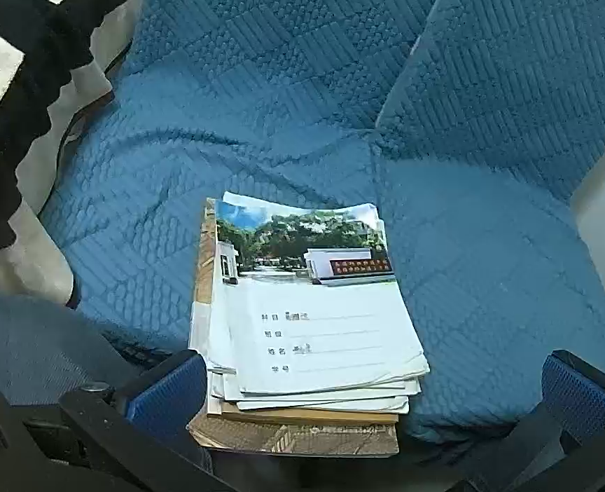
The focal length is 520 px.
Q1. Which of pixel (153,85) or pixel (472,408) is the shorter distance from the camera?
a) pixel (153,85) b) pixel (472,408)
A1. b) pixel (472,408)

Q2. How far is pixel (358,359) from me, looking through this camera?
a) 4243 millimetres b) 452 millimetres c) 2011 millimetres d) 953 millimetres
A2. b) 452 millimetres

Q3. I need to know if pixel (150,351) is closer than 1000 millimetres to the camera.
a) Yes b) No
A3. a) Yes

